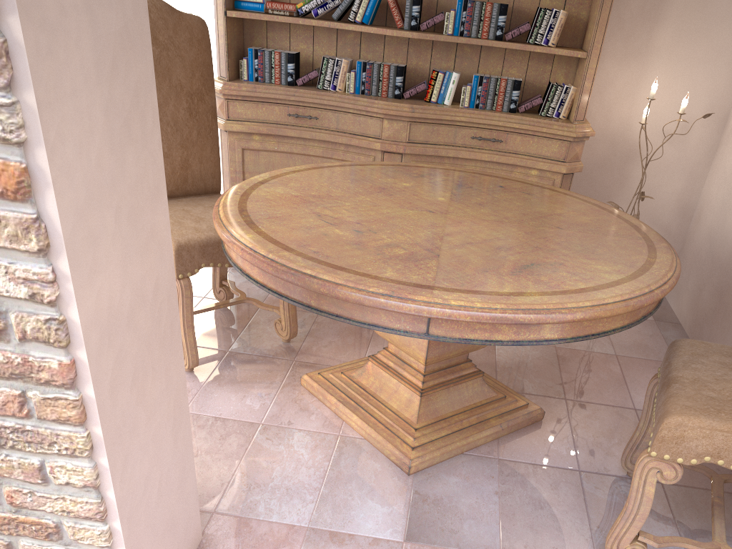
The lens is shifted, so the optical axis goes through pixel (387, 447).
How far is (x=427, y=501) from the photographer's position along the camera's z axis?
210 centimetres

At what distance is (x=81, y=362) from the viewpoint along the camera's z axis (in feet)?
3.65

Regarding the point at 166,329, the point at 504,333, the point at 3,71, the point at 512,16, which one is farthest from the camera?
the point at 512,16

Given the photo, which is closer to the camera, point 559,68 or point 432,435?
point 432,435

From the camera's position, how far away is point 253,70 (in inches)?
128

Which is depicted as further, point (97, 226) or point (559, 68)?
point (559, 68)

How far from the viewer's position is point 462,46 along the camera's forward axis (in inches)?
126

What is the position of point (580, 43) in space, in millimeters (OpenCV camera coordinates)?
(931, -1959, 3139)

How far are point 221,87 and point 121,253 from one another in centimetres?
247

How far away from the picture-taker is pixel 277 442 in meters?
2.28

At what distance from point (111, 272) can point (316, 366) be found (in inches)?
63.9

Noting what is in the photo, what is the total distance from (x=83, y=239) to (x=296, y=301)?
0.72 m

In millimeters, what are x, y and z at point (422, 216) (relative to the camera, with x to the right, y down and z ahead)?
(114, -757, 2120)

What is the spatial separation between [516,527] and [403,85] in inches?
95.0

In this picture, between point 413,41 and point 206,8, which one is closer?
point 413,41

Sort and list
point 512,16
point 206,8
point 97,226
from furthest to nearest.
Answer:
1. point 206,8
2. point 512,16
3. point 97,226

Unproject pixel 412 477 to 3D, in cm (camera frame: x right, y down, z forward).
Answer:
(8, 10, 219)

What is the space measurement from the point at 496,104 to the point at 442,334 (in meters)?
2.19

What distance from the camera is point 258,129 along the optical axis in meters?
3.29

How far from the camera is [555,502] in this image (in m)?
2.15

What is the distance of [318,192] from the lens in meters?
2.24

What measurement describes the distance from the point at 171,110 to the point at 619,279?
6.11 ft

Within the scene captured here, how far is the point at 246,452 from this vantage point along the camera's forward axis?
7.28ft
